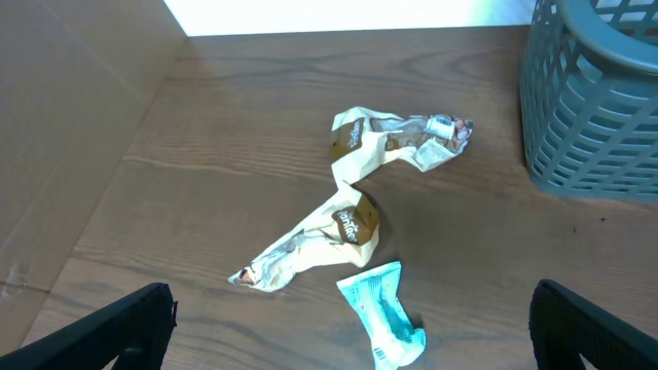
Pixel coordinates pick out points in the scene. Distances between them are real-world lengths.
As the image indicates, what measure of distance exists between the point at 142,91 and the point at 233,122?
22.7cm

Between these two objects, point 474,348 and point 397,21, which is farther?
point 397,21

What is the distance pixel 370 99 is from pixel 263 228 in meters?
0.289

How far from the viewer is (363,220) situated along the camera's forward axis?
17.86 inches

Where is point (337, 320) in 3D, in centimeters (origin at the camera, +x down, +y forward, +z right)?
(17.7, 43.7, 0.8)

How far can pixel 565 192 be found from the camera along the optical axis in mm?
432

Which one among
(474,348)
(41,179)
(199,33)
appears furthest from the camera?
(199,33)

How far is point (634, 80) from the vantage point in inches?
9.23

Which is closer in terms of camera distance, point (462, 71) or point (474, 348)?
point (474, 348)

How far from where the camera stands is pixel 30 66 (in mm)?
501

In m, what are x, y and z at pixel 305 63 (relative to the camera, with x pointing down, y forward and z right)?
(-0.243, 0.665, -0.052)

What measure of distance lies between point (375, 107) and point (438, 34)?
200 mm

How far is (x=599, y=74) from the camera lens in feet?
0.815

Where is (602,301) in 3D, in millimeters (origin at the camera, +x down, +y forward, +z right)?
(136, 385, 316)

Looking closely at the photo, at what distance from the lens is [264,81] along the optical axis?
666 millimetres

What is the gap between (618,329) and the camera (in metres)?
0.063

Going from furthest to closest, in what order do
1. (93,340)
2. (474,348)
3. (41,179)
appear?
(41,179)
(474,348)
(93,340)

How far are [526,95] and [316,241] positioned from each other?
1.118 feet

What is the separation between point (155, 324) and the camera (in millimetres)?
85

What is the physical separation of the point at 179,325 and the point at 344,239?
274 millimetres

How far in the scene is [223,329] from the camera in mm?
463

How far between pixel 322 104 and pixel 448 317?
1.315 ft
